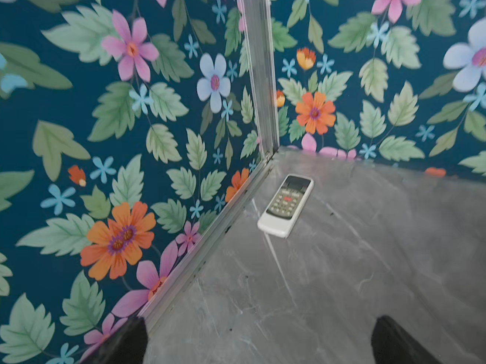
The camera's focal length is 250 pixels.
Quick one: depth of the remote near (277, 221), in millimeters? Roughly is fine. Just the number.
392
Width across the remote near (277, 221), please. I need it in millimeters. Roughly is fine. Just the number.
53
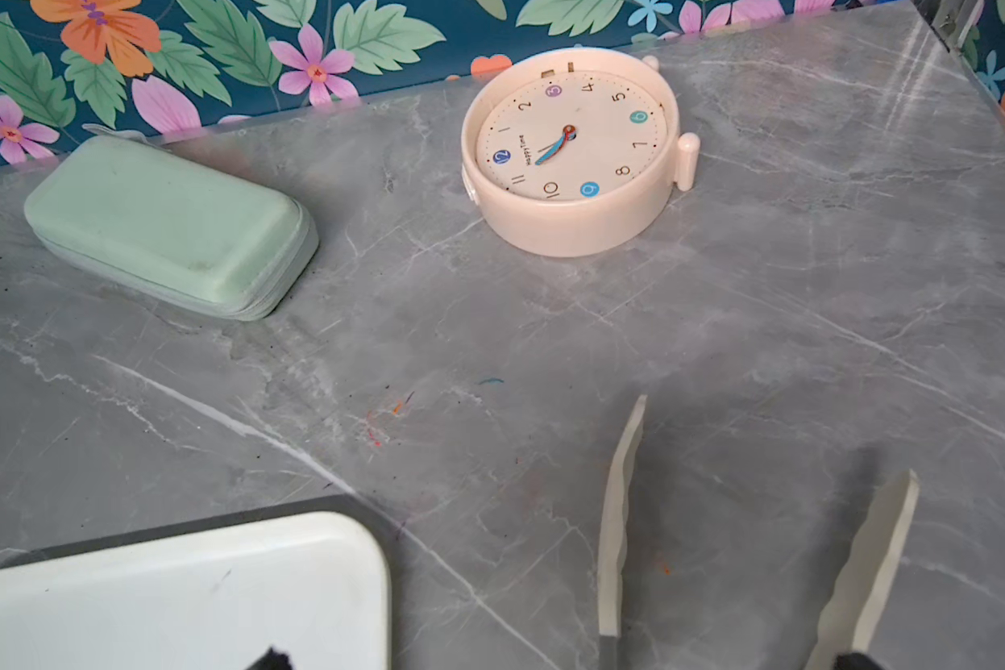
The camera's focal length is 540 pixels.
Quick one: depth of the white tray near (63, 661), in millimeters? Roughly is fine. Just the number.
235
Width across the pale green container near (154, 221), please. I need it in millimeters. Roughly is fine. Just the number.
76
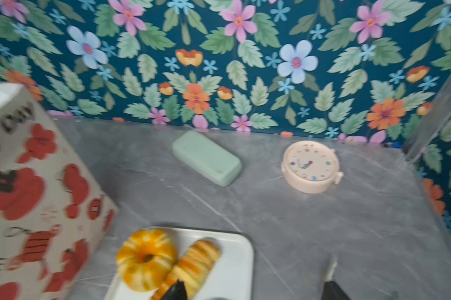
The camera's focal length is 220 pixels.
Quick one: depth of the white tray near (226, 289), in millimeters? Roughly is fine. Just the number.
351
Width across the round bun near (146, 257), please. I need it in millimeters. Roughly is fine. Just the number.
83
